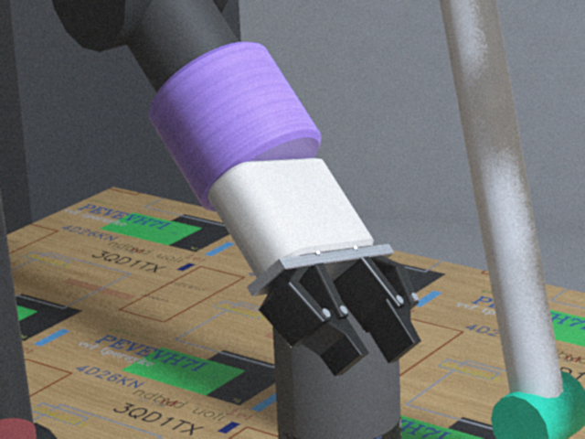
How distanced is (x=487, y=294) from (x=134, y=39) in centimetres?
99.1

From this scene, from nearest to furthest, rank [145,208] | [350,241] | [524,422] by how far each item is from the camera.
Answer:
[350,241] < [524,422] < [145,208]

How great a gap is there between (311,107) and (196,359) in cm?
263.0

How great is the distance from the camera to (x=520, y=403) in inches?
52.51

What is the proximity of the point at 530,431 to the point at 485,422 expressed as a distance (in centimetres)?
26.0

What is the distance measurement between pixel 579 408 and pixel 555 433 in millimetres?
35

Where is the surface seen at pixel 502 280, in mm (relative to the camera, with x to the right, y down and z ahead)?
(153, 44, 1321)

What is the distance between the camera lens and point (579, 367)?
1.689 m

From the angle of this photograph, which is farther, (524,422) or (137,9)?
(524,422)

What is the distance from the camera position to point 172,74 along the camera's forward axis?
90.8 cm

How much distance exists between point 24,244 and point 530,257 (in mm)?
869

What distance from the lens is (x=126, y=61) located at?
238.2 centimetres

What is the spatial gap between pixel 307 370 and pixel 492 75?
0.250 meters

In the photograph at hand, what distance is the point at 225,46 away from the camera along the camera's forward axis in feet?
2.956

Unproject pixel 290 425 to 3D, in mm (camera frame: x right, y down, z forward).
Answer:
(-2, 143, 1255)

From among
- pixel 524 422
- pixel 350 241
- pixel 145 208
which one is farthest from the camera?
pixel 145 208

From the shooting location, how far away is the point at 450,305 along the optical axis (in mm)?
1833

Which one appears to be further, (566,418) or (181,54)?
(566,418)

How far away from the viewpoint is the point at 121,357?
175.3 centimetres

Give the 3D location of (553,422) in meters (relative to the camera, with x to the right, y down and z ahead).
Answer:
(0.192, 0.149, 1.330)

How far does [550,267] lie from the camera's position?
13.269 feet

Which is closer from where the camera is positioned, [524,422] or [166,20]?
[166,20]

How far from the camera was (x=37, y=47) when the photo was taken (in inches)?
88.24
